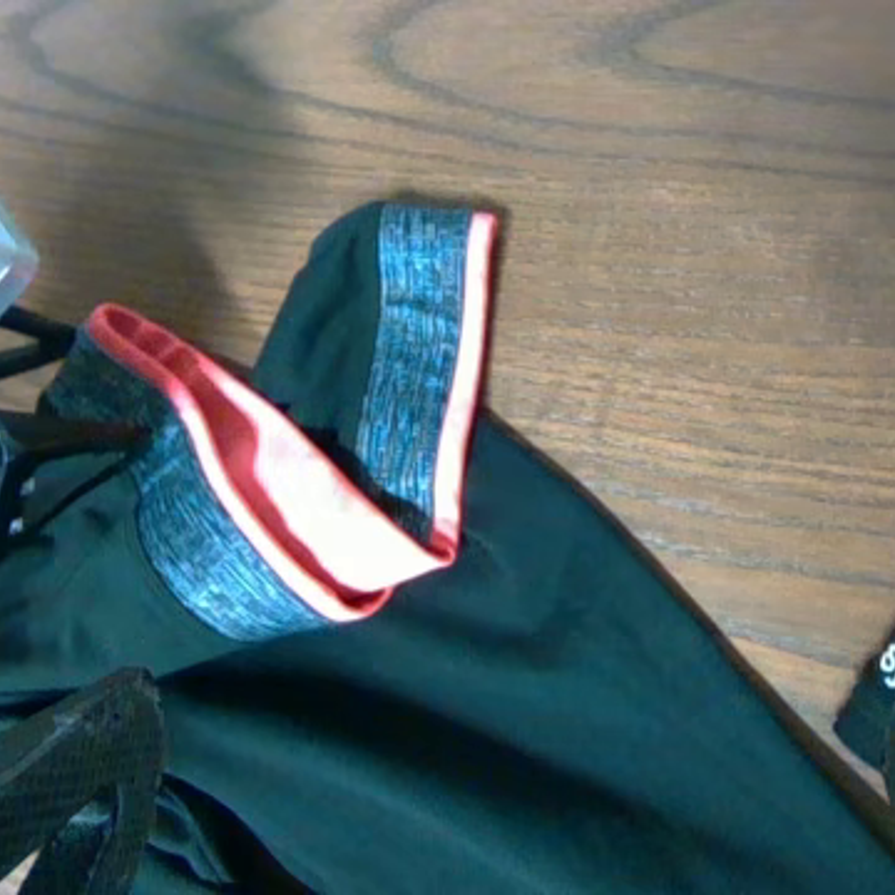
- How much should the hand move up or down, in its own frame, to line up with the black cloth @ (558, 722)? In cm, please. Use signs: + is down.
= 15.2
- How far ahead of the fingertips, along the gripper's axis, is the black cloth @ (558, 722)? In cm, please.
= 16.4
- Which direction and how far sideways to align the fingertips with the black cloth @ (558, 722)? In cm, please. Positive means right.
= 1.2
